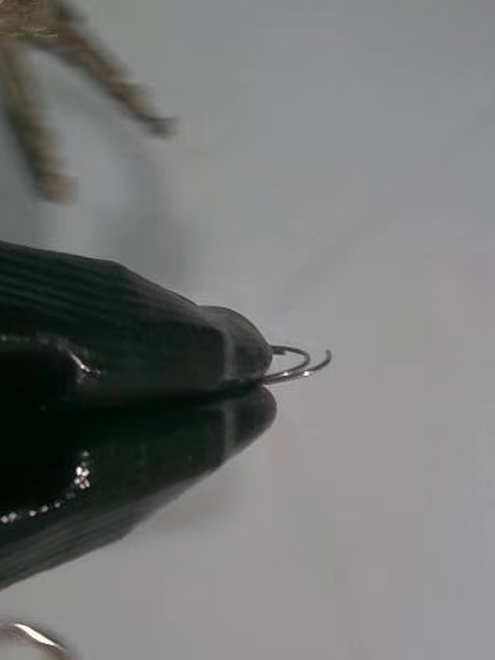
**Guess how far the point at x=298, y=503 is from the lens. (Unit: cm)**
About 15.1 cm.

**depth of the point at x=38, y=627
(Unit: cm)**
Somewhere near 10.2 cm.

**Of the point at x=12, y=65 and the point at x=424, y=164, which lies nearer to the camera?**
the point at x=12, y=65

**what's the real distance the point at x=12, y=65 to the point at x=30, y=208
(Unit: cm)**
Approximately 2.6 cm.

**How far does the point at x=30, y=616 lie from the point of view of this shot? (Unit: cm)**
About 10.1 cm.

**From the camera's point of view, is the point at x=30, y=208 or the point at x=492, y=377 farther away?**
Looks like the point at x=492, y=377.

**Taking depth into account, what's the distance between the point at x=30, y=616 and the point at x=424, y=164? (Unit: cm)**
They're about 18.4 cm apart.

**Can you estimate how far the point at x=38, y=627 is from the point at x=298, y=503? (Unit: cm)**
Looks like 7.3 cm.

